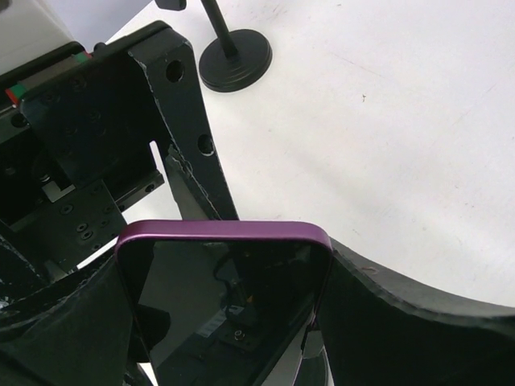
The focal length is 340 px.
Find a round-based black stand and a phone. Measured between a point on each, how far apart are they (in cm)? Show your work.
Round-based black stand: at (229, 72), depth ~ 50.1 cm
Phone: at (224, 277), depth ~ 11.0 cm
Difference in the image plane ~ 20.0 cm
Depth difference = 50.1 - 11.0 = 39.1 cm
Straight-line distance = sqrt(difference in the image plane**2 + depth difference**2) = sqrt(20.0**2 + 39.1**2) = 43.9 cm
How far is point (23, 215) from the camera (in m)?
0.14
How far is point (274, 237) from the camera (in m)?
0.10
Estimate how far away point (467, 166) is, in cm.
34.4
